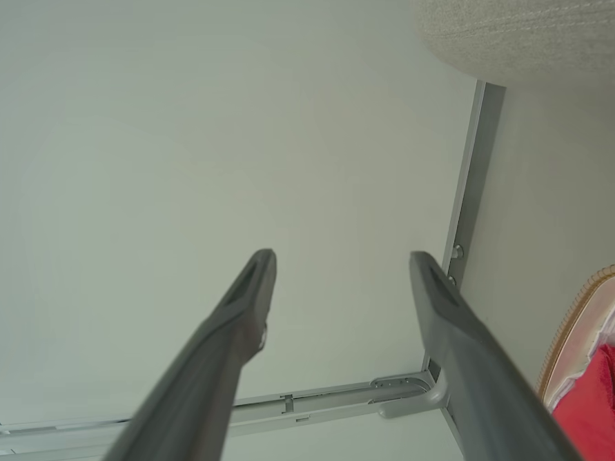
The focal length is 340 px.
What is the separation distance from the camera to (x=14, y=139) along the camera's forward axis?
0.59m

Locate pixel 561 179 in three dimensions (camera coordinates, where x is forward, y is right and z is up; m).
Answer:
(0.535, 0.427, 0.087)

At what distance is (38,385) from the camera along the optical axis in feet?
2.72

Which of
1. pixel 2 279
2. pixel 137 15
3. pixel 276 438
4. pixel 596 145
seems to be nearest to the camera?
pixel 596 145

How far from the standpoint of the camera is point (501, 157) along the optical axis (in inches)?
26.94

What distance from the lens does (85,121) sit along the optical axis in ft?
1.94

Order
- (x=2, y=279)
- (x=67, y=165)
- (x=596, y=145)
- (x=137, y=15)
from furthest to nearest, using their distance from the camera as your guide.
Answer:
(x=2, y=279)
(x=67, y=165)
(x=137, y=15)
(x=596, y=145)

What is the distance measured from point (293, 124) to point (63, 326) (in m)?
0.67

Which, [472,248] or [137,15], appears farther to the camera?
[472,248]

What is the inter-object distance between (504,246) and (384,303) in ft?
1.02

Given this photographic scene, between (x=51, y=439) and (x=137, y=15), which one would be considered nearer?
(x=137, y=15)

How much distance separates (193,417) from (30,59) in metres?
0.71

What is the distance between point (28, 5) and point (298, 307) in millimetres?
732

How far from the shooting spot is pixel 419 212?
743 millimetres

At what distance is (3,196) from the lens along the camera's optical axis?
0.63m

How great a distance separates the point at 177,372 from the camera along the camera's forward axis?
0.231 feet

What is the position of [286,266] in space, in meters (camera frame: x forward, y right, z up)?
(0.765, -0.045, -0.080)

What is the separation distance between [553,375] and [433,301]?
45.6cm

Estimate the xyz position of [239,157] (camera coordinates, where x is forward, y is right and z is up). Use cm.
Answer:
(65.0, -12.7, 13.8)

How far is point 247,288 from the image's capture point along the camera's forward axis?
0.303 ft

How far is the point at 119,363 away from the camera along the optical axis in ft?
2.72

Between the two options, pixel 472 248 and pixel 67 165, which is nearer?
pixel 67 165

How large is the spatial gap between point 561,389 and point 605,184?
0.30 m
